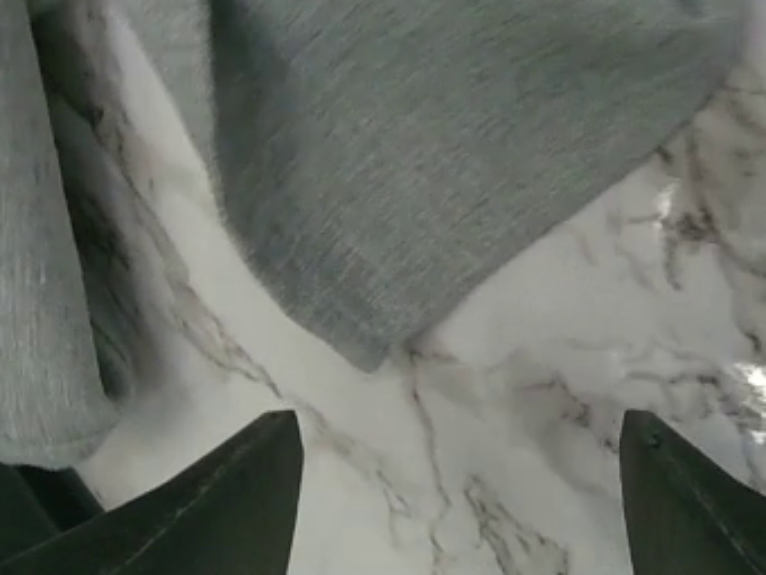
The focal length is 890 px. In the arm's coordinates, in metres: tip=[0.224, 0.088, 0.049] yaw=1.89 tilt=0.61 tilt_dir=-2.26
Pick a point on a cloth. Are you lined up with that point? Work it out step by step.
Cloth: pixel (429, 1)
Spot straight below the gripper: (526, 351)
Error right in the picture ≈ -0.017 m
Error up in the picture ≈ 0.068 m
Picture right, in the arm's axes = (cos(yaw), sin(yaw)) = (cos(1.89), sin(1.89)) = (-0.314, 0.949)
Picture up, in the arm's axes = (-sin(yaw), cos(yaw)) = (-0.949, -0.314)
Move = error right × picture right + error up × picture up = -0.017 × (-0.314, 0.949) + 0.068 × (-0.949, -0.314) = (-0.059, -0.037) m
Target = tip + move = (0.224, 0.088) + (-0.059, -0.037) = (0.165, 0.051) m
Distance to move = √((-0.059)² + (-0.037)²) = 0.070 m
Lined up (within 0.02 m)? 0.070 ≥ 0.02, so no
